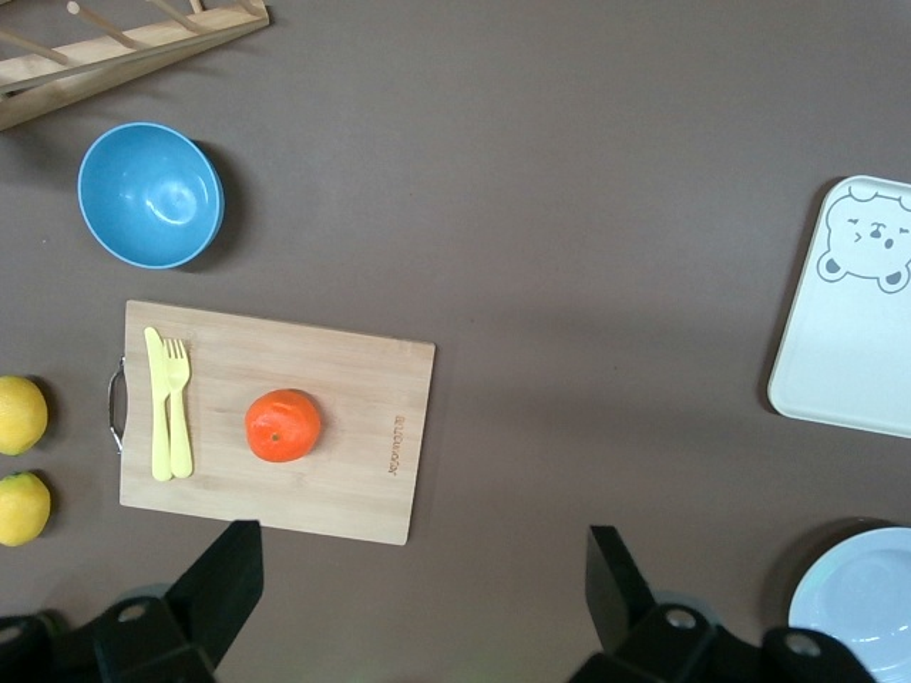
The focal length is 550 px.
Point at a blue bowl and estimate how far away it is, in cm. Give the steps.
Position in the image: (150, 191)
Edges: (101, 243), (197, 148)
Apparent size = sqrt((197 - 101)^2 + (243 - 148)^2) = 135 px
Physical size ≈ 13.1 cm
Distance from the camera = focal length * physical size / apparent size = 550 * 13.1 / 135 = 53.4 cm
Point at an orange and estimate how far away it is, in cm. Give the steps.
Position in the image: (282, 423)
Edges: (245, 425), (320, 425)
Apparent size = 320 - 245 = 75 px
Physical size ≈ 7.4 cm
Distance from the camera = focal length * physical size / apparent size = 550 * 7.4 / 75 = 54.3 cm
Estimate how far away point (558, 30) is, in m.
0.545
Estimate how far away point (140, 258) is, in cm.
53.8
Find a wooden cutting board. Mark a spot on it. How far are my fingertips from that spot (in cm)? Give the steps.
Where the fingertips would meet: at (425, 556), depth ≈ 16.4 cm
Wooden cutting board: at (349, 490), depth ≈ 62.2 cm
Forward = object depth - fingertip depth = 62.2 - 16.4 = 45.8 cm
Right of the fingertips ≈ -11.4 cm
Down from the fingertips ≈ 9.9 cm
Total distance = sqrt(forward^2 + right^2 + down^2) = sqrt(45.8^2 + (-11.4)^2 + 9.9^2) = 48.2 cm
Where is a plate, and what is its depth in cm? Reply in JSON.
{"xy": [851, 596], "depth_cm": 66.2}
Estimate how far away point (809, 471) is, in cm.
63.8
